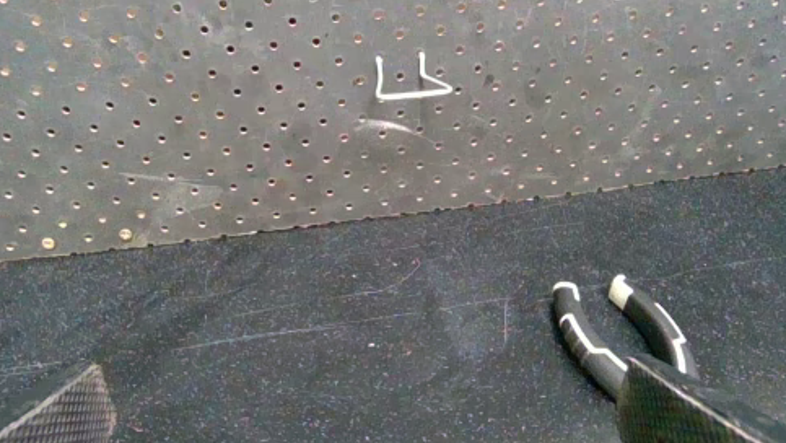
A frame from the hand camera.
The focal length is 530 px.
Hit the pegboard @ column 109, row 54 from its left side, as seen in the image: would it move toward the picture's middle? yes
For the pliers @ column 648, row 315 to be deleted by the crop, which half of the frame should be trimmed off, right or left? right
